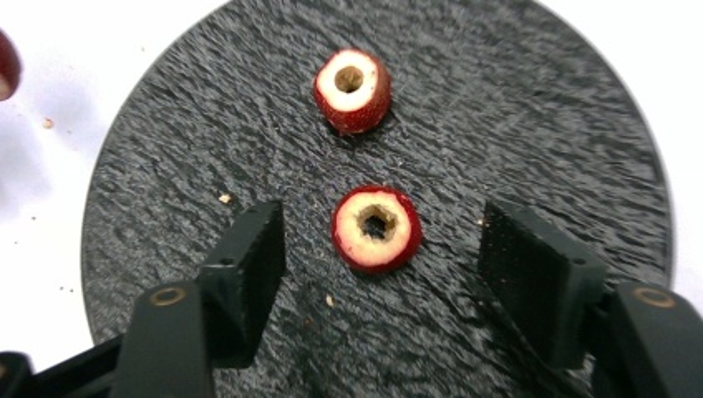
> If the photo were flipped vertically, which side would the round black textured plate located at 513,123 be on, left or right?
1) right
2) left
1) right
> To make the centring error on the round black textured plate located at 513,123 worse, should the camera be rotated right or left?
1) left
2) right
1) left
